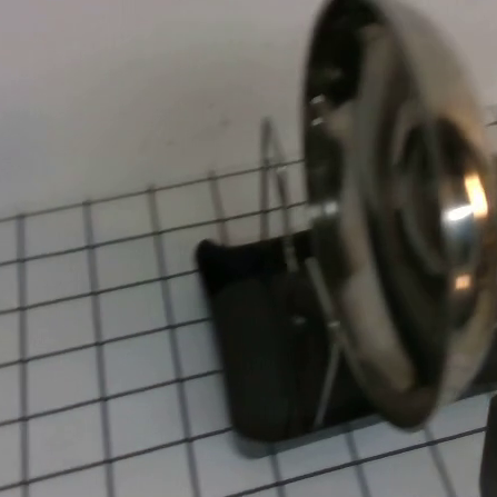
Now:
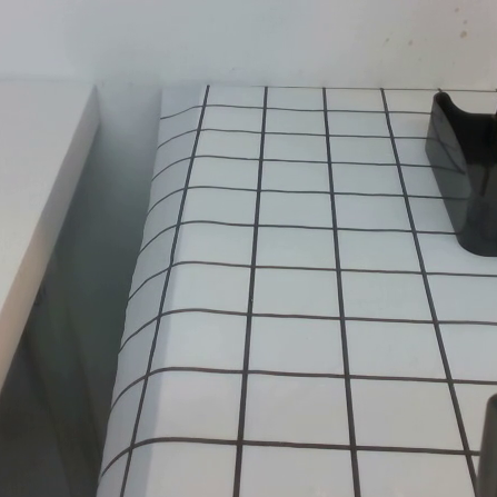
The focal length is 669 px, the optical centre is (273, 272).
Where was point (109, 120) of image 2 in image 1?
out of view
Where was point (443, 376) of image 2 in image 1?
out of view
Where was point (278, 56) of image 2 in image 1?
[21, 191]
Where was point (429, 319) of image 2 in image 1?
out of view
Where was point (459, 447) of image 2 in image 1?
out of view
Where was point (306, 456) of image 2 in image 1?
out of view
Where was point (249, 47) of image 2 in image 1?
out of view
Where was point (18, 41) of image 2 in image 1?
out of view
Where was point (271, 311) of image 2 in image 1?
out of view
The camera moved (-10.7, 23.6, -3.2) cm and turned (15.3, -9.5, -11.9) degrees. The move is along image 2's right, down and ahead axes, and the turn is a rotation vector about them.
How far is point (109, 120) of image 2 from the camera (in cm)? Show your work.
Same point in image 1: out of view, so can't triangulate
Depth ≈ 60.7 cm
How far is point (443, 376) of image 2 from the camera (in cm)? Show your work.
Same point in image 1: out of view, so can't triangulate
Depth ≈ 33.1 cm
